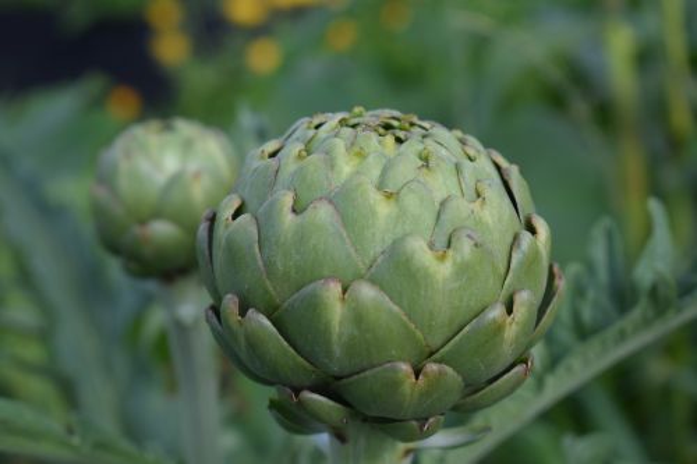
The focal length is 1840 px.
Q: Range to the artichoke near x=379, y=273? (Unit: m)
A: 0.575 metres
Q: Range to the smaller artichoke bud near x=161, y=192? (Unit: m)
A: 0.739 metres
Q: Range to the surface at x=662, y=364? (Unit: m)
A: 1.056 metres
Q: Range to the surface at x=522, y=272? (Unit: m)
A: 0.589 metres
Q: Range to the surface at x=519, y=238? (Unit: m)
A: 0.591 metres
